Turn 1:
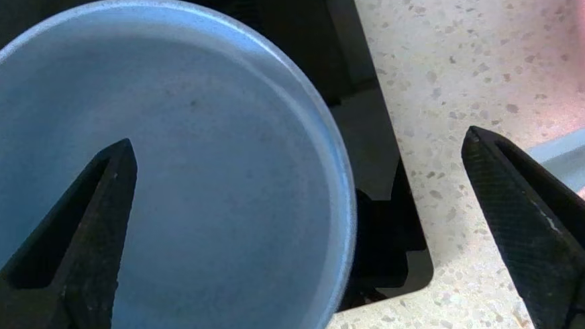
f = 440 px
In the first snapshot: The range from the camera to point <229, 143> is 6.4 in.
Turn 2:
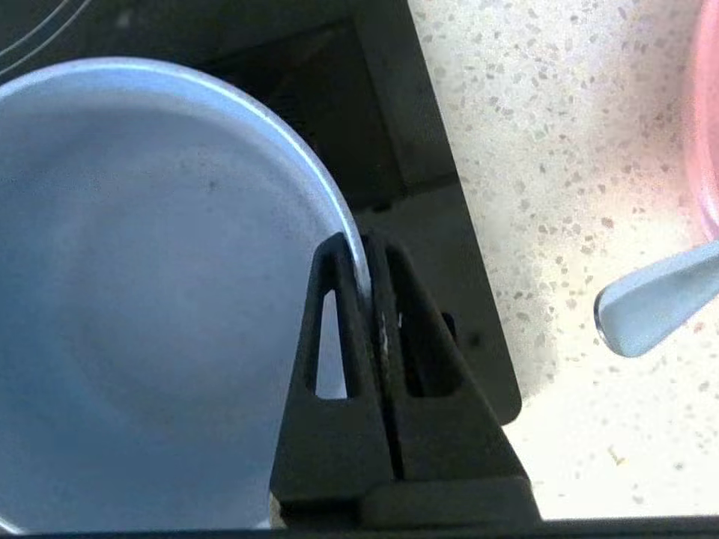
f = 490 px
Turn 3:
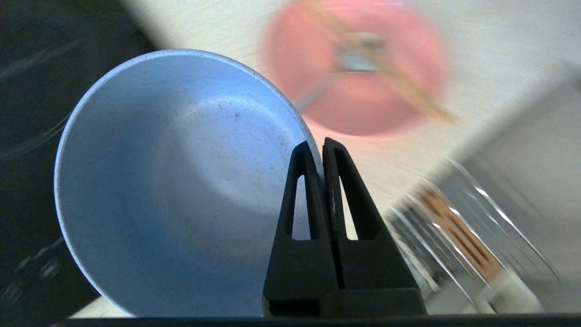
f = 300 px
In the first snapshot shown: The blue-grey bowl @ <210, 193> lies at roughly 6.5 in from the camera.
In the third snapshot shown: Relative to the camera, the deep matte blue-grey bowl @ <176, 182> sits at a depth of 7.3 in.
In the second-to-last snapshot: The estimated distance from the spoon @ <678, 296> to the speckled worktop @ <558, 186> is 2.0 in.
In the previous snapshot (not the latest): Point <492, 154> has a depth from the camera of 6.7 in.
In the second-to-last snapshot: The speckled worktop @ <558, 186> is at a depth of 6.7 in.
